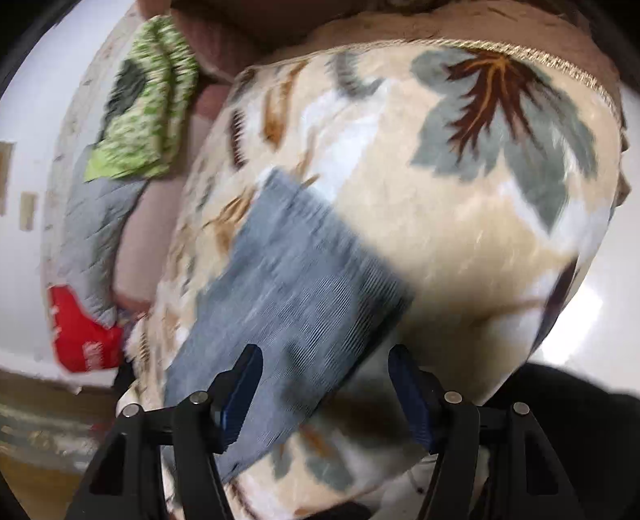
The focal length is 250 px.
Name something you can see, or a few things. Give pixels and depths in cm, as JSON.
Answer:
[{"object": "pants", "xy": [294, 296], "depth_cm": 17.6}]

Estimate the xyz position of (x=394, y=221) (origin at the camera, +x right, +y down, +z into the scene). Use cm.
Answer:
(4.2, -2.2, 13.7)

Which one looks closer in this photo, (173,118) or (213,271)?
(213,271)

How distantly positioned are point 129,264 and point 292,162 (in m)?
0.732

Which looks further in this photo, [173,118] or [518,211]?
[173,118]

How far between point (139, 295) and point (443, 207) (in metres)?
0.914

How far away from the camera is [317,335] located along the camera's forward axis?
156 mm

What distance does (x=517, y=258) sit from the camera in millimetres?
87

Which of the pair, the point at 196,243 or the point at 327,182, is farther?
the point at 196,243

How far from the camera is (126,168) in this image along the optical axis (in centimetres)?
47.2

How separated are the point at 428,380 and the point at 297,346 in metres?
0.105

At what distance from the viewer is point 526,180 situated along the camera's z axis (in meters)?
0.087

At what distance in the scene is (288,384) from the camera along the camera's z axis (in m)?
0.166

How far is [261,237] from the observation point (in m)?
0.220

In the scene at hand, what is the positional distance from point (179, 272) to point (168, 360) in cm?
19.3

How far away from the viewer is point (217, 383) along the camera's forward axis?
8.1 cm

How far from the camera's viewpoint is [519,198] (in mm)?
90

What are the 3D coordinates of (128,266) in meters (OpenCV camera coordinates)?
(-0.631, 0.007, 0.642)
